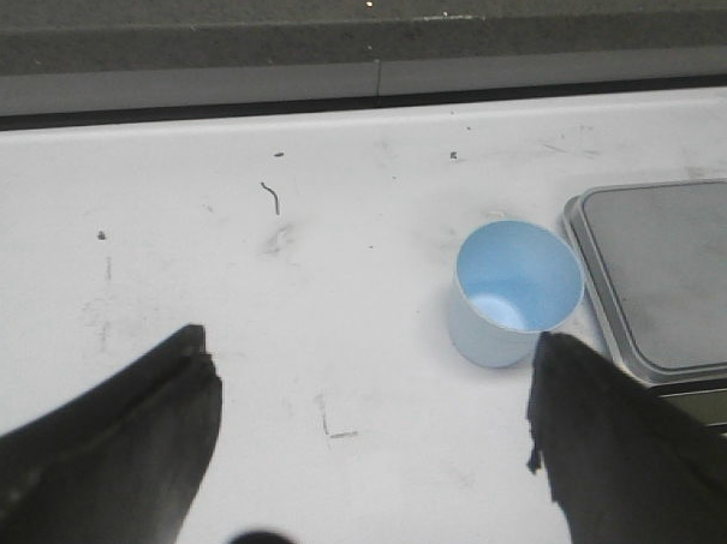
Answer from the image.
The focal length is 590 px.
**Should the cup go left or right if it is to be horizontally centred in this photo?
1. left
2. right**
1

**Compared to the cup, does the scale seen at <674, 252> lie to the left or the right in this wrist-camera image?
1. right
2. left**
1

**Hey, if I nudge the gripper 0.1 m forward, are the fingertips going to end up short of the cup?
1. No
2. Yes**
2

